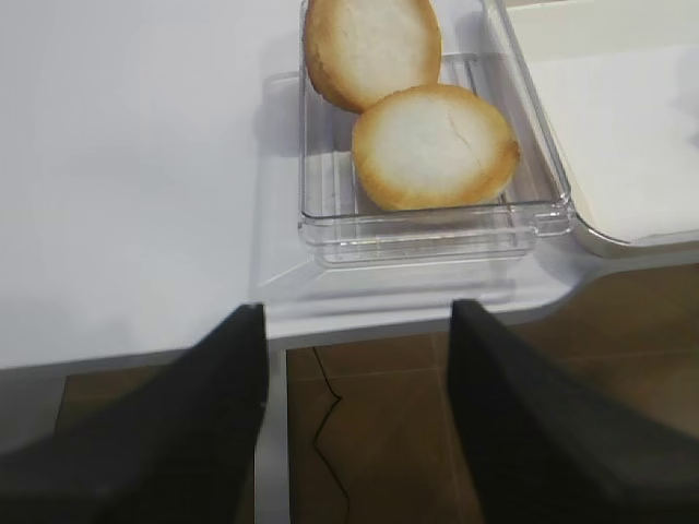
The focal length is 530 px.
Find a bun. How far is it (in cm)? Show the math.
Location: (433, 146)
Opposite edges: (353, 155), (514, 137)
Apparent size = √((514 - 353)² + (155 - 137)²) = 162 px
Actual size ≈ 9.3 cm
Distance = focal length × actual size / apparent size = 530 × 9.3 / 162 = 30.4 cm
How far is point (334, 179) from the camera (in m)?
0.341
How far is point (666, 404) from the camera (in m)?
1.075
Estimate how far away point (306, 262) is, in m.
0.308
